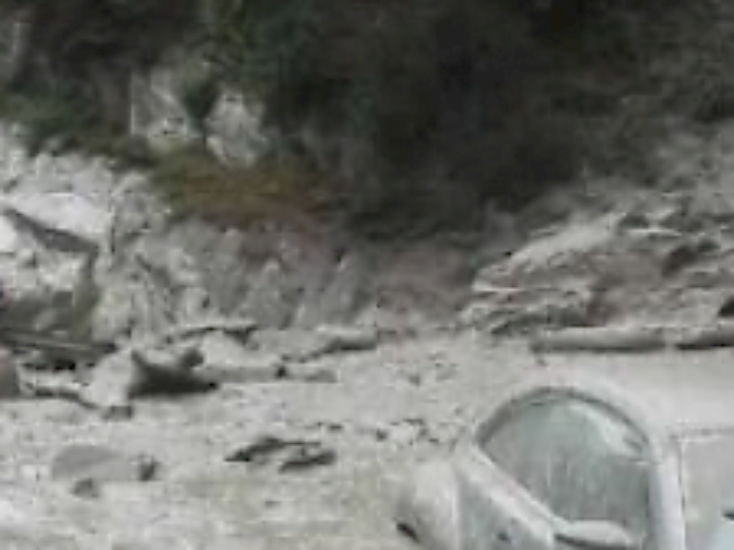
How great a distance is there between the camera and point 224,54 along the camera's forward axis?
2724 centimetres

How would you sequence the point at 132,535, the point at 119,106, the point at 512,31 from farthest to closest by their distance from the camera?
the point at 119,106
the point at 512,31
the point at 132,535

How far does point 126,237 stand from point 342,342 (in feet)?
28.9

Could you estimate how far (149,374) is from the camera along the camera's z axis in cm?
1374

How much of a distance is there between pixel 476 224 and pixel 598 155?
1911 millimetres

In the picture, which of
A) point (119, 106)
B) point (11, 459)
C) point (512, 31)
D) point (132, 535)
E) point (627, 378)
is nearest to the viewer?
point (627, 378)

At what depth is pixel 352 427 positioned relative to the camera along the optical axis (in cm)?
1206

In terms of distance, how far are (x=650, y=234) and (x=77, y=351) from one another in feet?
20.0

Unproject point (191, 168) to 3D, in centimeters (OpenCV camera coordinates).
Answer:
(-262, -158, 2648)

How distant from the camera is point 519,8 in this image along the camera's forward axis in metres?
24.1

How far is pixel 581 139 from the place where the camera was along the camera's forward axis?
79.4 feet

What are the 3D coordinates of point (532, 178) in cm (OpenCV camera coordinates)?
(225, -131, 2397)

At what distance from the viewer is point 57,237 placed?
2569cm

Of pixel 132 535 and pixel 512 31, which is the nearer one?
pixel 132 535

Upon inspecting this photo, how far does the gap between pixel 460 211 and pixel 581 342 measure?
858 centimetres

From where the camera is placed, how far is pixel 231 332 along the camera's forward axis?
17621 mm

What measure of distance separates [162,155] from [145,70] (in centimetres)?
216

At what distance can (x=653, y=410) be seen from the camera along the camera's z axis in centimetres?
599

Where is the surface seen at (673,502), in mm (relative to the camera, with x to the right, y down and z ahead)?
(978, 726, 5549)

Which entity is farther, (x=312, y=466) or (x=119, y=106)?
(x=119, y=106)

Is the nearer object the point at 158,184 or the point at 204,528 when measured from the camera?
the point at 204,528

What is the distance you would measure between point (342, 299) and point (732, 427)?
58.1 ft

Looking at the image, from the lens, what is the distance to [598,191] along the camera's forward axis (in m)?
23.5
